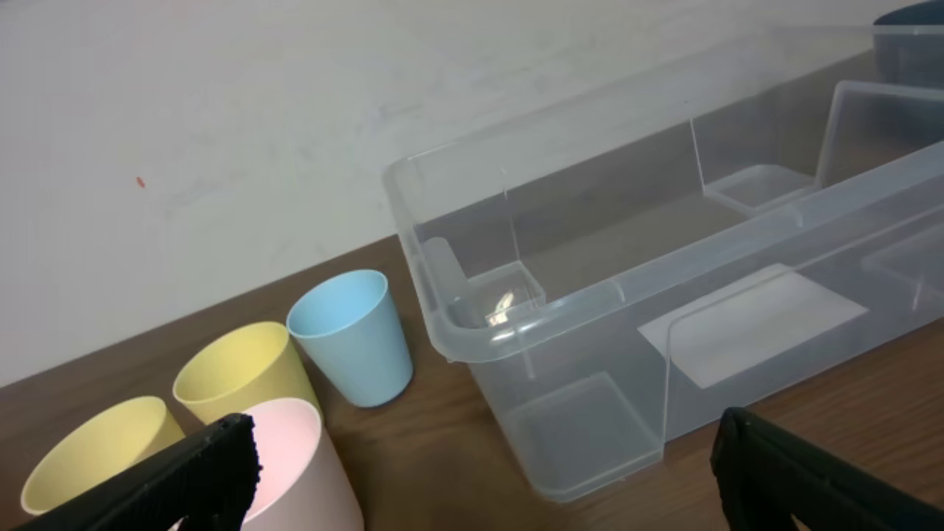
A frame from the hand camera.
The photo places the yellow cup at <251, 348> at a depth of 13.7 in.
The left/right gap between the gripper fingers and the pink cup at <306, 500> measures 3.1 in left.
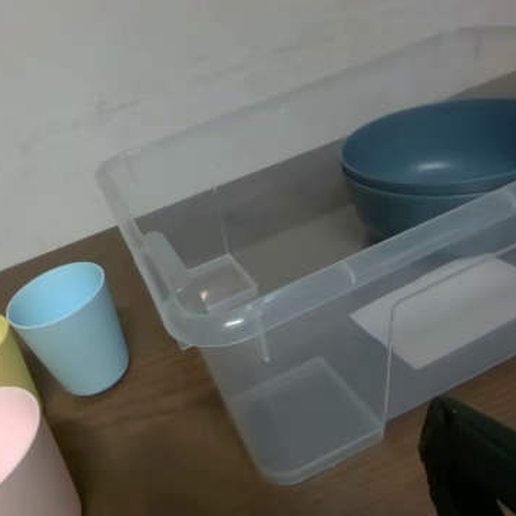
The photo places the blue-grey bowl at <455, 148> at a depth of 17.2 in.
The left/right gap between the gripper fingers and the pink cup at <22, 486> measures 3.1 in left.
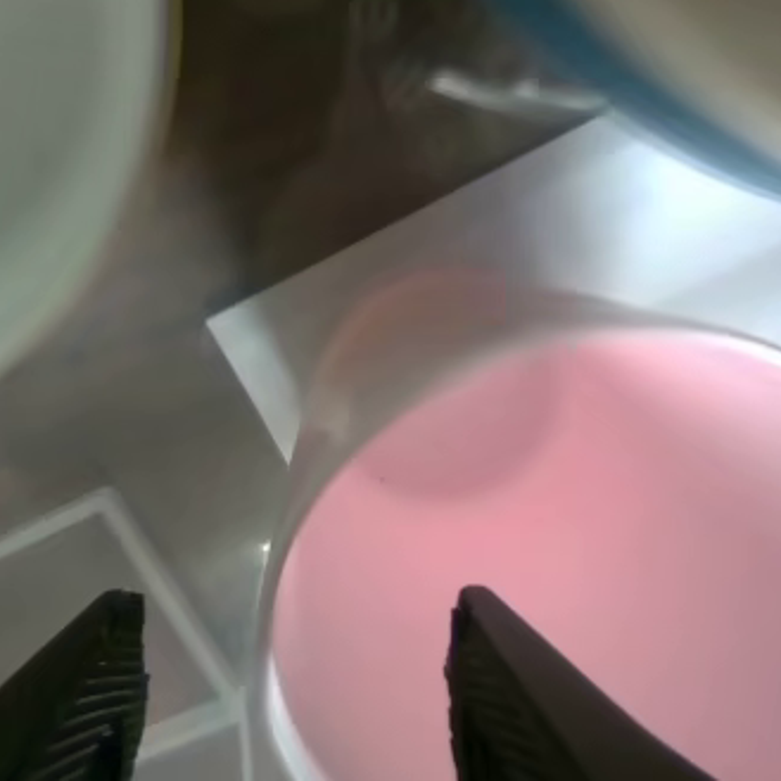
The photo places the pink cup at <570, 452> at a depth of 6.6 in.
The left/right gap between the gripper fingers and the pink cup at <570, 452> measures 2.5 in right.
